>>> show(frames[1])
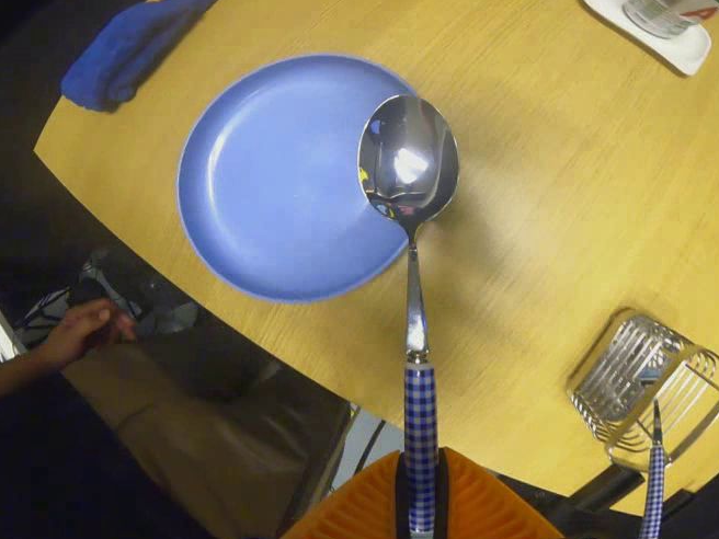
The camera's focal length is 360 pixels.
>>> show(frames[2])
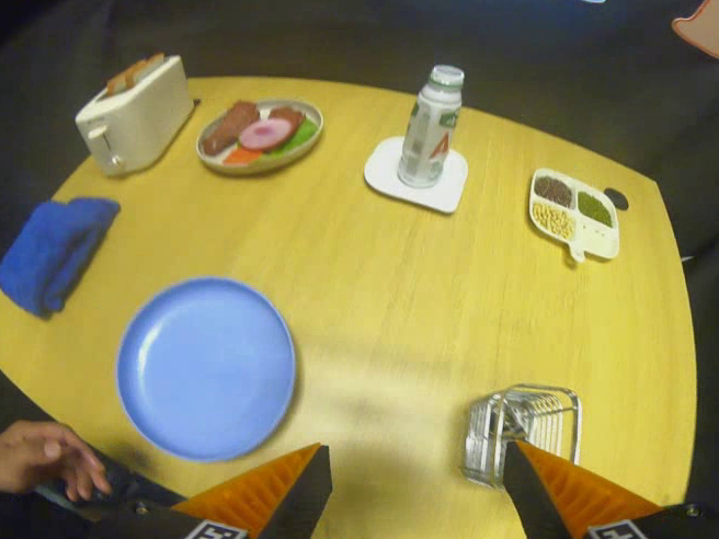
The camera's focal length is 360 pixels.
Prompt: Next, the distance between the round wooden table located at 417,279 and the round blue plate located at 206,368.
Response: ~24.8 centimeters

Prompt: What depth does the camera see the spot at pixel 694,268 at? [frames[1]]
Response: ~19.9 centimeters

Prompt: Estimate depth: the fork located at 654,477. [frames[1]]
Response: ~13.2 centimeters

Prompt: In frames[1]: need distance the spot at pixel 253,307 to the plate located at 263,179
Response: ~11.4 centimeters

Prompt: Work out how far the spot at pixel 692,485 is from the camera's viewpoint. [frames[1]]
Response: ~20.3 centimeters

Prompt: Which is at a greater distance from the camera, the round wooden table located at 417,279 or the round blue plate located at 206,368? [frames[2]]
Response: The round wooden table

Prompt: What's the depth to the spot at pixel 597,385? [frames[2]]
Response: ~32.1 centimeters

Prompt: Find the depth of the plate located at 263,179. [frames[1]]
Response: ~25.2 centimeters

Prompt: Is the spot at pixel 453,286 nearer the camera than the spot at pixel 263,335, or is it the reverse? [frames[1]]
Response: The spot at pixel 453,286

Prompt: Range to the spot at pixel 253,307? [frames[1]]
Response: ~28.0 centimeters

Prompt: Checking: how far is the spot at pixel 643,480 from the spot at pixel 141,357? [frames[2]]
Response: ~57.9 centimeters

